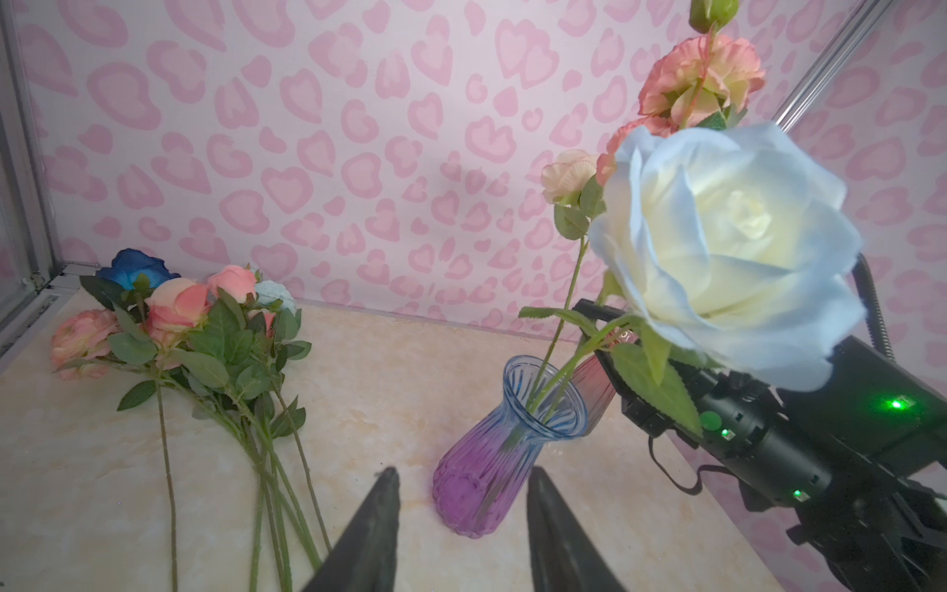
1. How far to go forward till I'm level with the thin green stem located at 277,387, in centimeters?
The axial distance from the jaws to the thin green stem located at 277,387 is 28.3 cm.
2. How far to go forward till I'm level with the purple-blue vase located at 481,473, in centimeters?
The axial distance from the jaws to the purple-blue vase located at 481,473 is 19.2 cm.
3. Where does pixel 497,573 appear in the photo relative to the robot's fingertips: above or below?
Pixel 497,573 appears below the robot's fingertips in the photo.
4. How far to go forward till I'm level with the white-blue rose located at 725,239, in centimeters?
The axial distance from the jaws to the white-blue rose located at 725,239 is 3.2 cm.
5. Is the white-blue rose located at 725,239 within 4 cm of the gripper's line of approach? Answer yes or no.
no
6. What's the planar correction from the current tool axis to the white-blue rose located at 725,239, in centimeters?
The in-plane displacement from the gripper axis to the white-blue rose located at 725,239 amounts to 7.9 cm right and 5.8 cm up.
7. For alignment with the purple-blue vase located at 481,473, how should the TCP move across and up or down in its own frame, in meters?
Aligning the claw with the purple-blue vase located at 481,473 in the end effector's frame takes 0.027 m right and 0.253 m down.
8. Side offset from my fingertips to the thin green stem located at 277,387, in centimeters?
Lining my fingers up with the thin green stem located at 277,387 takes a sideways move of 23.7 cm left.
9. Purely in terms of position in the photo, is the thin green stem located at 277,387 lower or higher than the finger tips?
The thin green stem located at 277,387 is higher in the photo.
